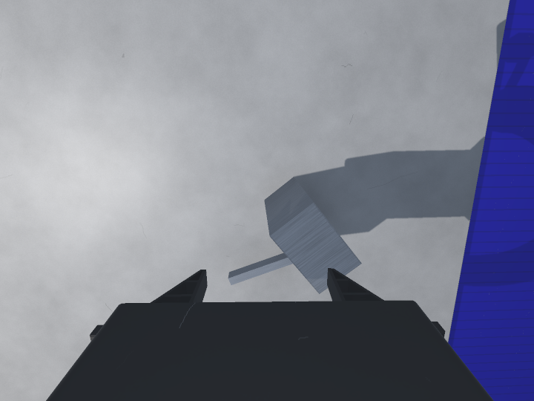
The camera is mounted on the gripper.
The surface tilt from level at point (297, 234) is 0 degrees.
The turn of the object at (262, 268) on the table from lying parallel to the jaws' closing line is 19 degrees.
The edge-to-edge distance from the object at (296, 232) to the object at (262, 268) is 0.3 inches.
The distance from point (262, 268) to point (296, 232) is 4.4 inches.
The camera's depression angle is 76 degrees.
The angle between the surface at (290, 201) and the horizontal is 90 degrees.
